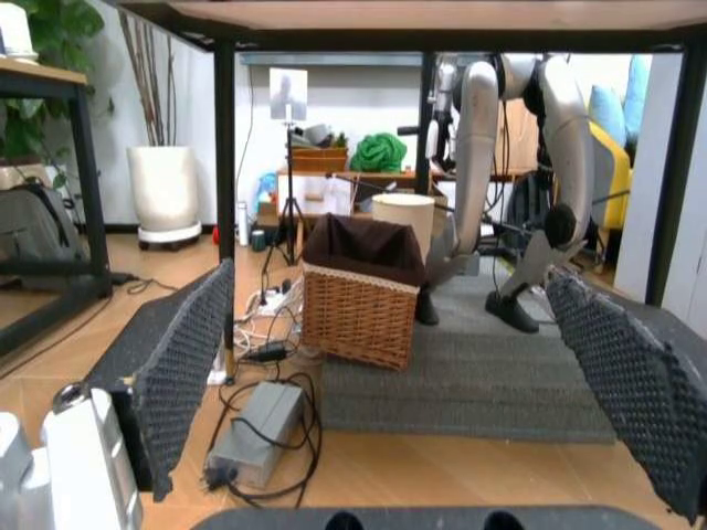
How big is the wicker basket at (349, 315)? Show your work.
Actual size: about 28.8 cm
Edges: (304, 306), (412, 328)
Size in pixels = sqrt((412 - 304)^2 + (328 - 306)^2) = 110 px
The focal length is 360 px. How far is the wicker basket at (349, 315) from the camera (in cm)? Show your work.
Depth = focal length * actual size / size in pixels = 360 * 28.8 / 110 = 94.3 cm
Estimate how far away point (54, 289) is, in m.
1.682
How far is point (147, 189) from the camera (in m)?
2.152
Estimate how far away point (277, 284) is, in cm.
181.9
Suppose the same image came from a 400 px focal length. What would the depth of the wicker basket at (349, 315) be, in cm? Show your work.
Depth = focal length * actual size / size in pixels = 400 * 28.8 / 110 = 104.7 cm
